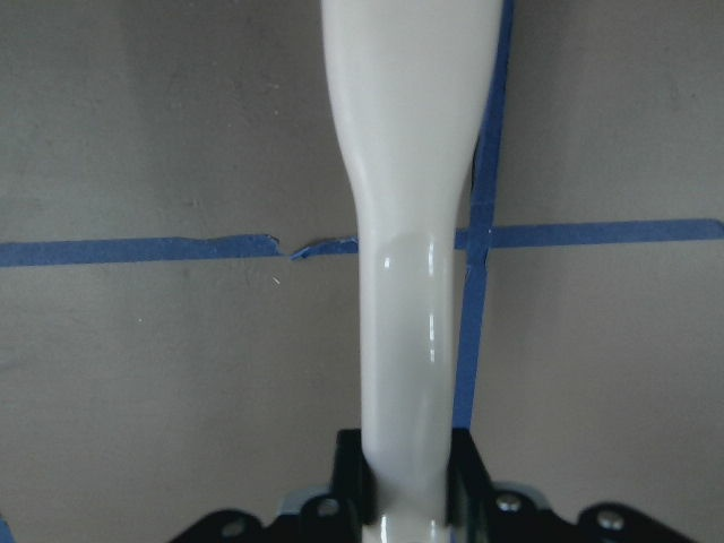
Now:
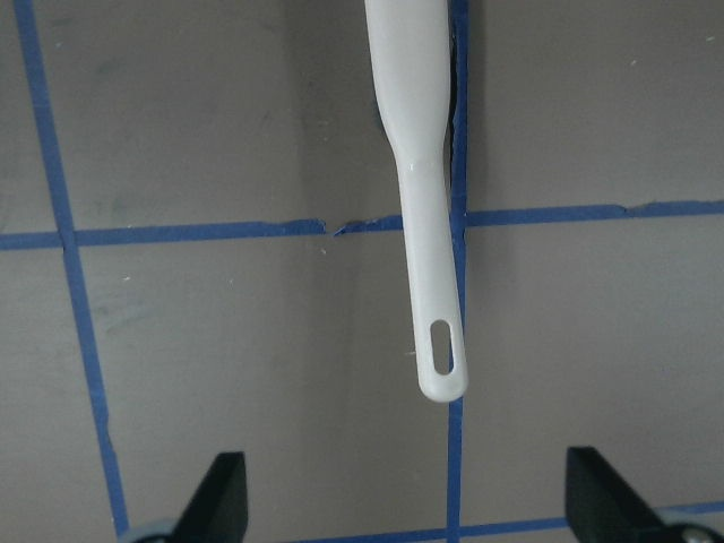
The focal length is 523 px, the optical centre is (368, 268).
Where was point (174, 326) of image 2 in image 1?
[63, 377]
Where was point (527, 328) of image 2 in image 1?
[562, 379]
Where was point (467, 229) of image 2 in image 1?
[491, 250]
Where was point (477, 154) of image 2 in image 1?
[518, 142]
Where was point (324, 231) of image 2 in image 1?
[276, 252]
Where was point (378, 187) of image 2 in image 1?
hidden
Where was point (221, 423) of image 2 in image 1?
[143, 490]
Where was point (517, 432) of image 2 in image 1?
hidden
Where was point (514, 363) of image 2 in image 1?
[538, 420]
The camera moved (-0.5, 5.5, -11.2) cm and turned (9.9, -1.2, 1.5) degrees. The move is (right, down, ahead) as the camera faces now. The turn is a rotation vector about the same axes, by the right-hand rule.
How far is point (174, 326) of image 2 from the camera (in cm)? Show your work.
Same point in image 1: (63, 377)
Lens distortion: small
Without the rotation = (63, 377) rotated by (-9.9, 1.2, -1.5) degrees = (66, 482)
Shift in y = 482 - 326 = 156 px
Pixels from centre = 482 - 268 = 214 px
Depth = (focal length · move down - pixels from centre · move ahead) / shift = (523 · 5.5 - 214 · (-11.2)) / 156 = (2876.5 - (-2396.8)) / 156 = 5273.3 / 156 = 33.8 cm
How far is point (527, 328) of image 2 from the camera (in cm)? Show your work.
Same point in image 1: (562, 379)
Lens distortion: small
Without the rotation = (562, 379) rotated by (-9.9, 1.2, -1.5) degrees = (590, 474)
Shift in y = 474 - 328 = 146 px
Pixels from centre = 474 - 268 = 206 px
Depth = (focal length · move down - pixels from centre · move ahead) / shift = (523 · 5.5 - 206 · (-11.2)) / 146 = (2876.5 - (-2307.2)) / 146 = 5183.7 / 146 = 35.5 cm
